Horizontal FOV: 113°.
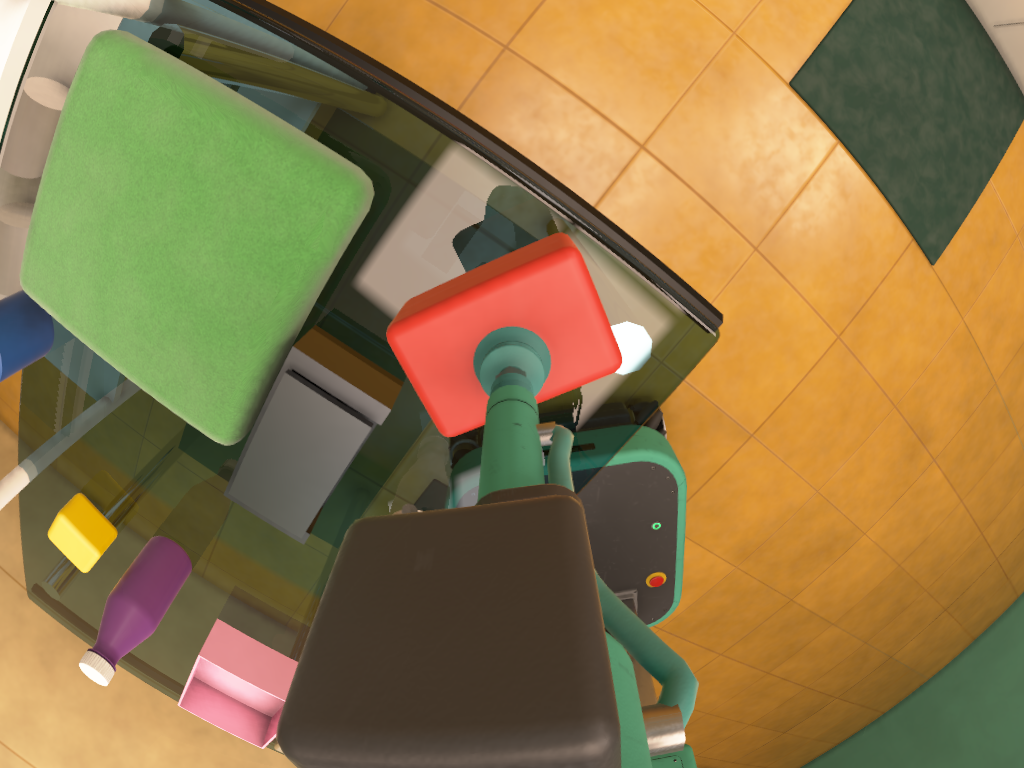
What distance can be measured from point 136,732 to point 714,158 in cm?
204.0

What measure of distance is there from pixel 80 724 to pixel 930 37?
9.194ft

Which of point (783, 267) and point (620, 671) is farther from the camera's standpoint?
point (783, 267)

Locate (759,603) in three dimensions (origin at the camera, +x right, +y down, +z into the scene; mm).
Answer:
(836, 741, 1512)

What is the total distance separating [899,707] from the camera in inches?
77.93

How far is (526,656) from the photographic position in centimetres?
4.2

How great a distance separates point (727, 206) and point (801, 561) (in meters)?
1.150

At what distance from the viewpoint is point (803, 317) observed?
110.1cm

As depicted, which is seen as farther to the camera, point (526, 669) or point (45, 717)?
point (45, 717)

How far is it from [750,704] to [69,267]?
8.365 feet

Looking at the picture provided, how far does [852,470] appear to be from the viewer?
4.224 feet

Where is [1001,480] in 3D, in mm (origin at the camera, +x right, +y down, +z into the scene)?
(1868, 368, 1334)

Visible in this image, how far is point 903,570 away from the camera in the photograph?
1.492 m

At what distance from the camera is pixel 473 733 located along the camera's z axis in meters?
0.036

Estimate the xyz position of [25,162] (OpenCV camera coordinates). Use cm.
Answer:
(-61.4, -28.0, 40.7)

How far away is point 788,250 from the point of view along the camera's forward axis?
1035 mm

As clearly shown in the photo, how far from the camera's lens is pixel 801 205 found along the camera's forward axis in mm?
991

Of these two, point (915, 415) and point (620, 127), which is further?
point (915, 415)

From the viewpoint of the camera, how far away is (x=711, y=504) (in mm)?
1325

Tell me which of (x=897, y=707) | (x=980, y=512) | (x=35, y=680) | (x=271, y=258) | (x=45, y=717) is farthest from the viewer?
(x=897, y=707)

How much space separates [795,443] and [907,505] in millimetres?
624

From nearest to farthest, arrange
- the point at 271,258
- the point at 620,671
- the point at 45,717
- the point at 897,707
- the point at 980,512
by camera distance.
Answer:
1. the point at 620,671
2. the point at 271,258
3. the point at 45,717
4. the point at 980,512
5. the point at 897,707

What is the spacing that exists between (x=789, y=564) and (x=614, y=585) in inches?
29.72
